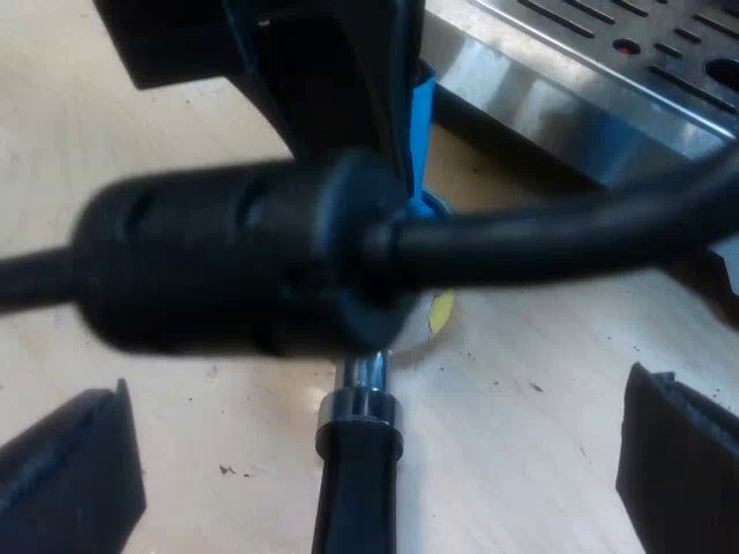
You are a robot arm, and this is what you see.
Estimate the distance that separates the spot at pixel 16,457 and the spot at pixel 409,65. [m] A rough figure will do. Close to 0.12 metres.
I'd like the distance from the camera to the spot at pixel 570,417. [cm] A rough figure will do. Approximately 24 centimetres.
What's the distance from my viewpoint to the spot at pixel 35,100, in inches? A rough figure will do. Somewhere near 13 inches.
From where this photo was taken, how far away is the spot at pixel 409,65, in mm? Approximately 164 millimetres.
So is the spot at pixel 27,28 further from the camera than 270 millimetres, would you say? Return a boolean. true
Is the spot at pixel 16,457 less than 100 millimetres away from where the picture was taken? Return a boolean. true
